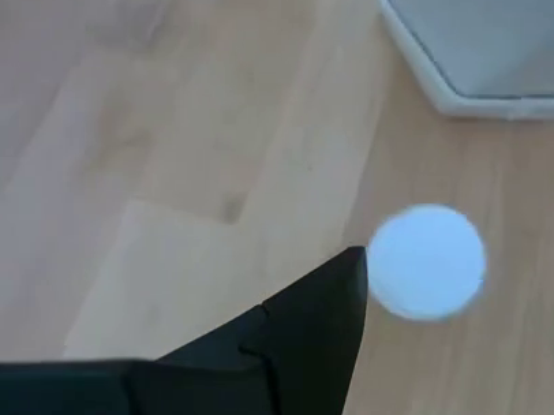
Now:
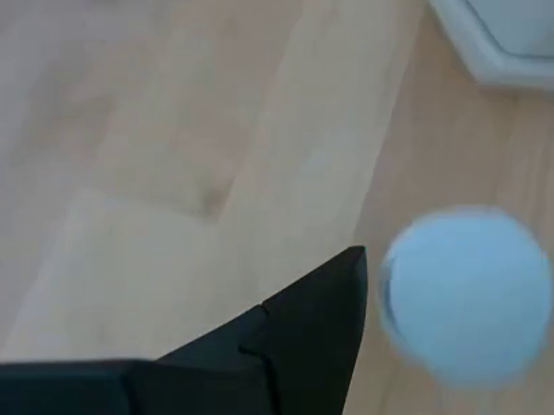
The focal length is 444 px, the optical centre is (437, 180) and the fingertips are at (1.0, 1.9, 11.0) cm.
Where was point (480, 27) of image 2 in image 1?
[439, 72]
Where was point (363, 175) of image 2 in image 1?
[350, 188]
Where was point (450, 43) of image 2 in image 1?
[418, 82]
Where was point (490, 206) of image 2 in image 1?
[451, 210]
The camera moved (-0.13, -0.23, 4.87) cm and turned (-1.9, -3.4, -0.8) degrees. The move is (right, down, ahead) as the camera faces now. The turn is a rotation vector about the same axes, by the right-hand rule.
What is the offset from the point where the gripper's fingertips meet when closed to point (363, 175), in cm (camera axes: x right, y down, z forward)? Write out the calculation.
Match in image 1: (350, 188)
Lens distortion: small
Without the rotation = (350, 188) rotated by (1.9, 3.4, 0.8) degrees = (377, 172)
Shift in x = 377 − 363 = 14 px
Pixels from centre = 377 − 437 = -60 px
Depth = (focal length × move right − pixels from centre × move ahead) / shift = (444 × (-0.13) − (-60) × 4.87) / 14 = (-57.72 − (-292.2)) / 14 = 234.48 / 14 = 16.7 cm
Right of the camera = (x − centre x) × depth / focal length = (363 − 437) × 16.7 / 444 = -2.8 cm
Down from the camera = (y − centre y) × depth / focal length = (175 − 180) × 16.7 / 444 = -0.2 cm
From the fingertips = (right, down, depth) − fingertips = (-2.8, -0.2, 16.7) − (1.0, 1.9, 11.0) = (-3.8, -2.1, 5.7) cm
Between the fingers? no
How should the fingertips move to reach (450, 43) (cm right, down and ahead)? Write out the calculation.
Match in image 1: (418, 82)
Lens distortion: small, but the shift is too small to rely on once the turn is undone
Depth by eye ≈ 18.2 cm
Right of the camera = (x − centre x) × depth / focal length = (450 − 437) × 18.2 / 444 = 0.5 cm
Down from the camera = (y − centre y) × depth / focal length = (43 − 180) × 18.2 / 444 = -5.6 cm
From the fingertips = (right, down, depth) − fingertips = (0.5, -5.6, 18.2) − (1.0, 1.9, 11.0) = (-0.5, -7.5, 7.2) cm
Between the fingers? no
